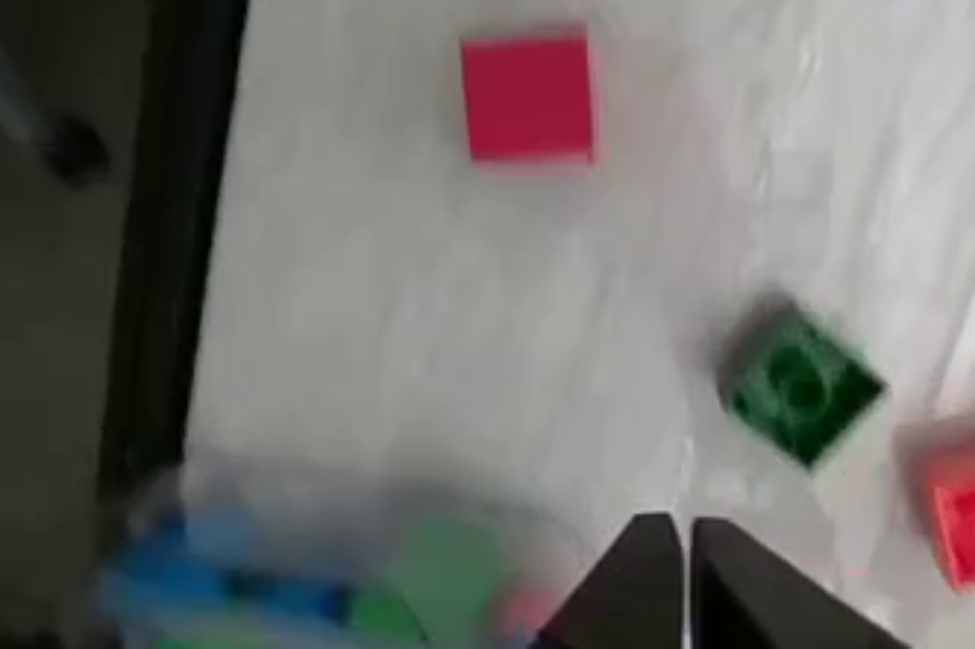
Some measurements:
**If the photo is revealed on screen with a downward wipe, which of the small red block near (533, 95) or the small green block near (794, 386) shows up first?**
the small red block

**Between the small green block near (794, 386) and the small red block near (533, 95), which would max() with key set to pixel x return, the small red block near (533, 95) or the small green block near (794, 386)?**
the small green block

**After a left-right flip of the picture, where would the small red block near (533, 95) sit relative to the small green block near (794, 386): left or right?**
right

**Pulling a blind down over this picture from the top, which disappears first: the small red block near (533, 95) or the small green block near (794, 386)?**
the small red block

